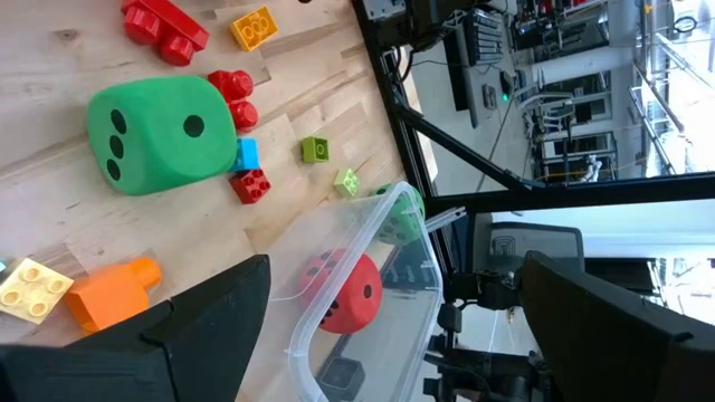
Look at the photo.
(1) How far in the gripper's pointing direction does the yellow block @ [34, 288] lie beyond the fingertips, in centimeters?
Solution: ~9.9 cm
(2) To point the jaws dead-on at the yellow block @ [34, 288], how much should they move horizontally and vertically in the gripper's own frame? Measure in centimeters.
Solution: 21.9 cm to the left; 7.3 cm down
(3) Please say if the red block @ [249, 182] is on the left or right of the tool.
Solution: Left
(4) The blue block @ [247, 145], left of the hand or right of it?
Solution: Left
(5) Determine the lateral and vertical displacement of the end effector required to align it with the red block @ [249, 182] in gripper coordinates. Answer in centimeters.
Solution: 12.9 cm to the left; 5.4 cm down
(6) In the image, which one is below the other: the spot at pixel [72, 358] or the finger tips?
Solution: The spot at pixel [72, 358]
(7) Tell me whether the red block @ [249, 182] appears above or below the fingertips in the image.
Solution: Above
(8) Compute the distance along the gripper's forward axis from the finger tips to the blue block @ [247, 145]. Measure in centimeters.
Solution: ~27.3 cm
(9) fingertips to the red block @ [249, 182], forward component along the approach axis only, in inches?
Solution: ~10.7 in
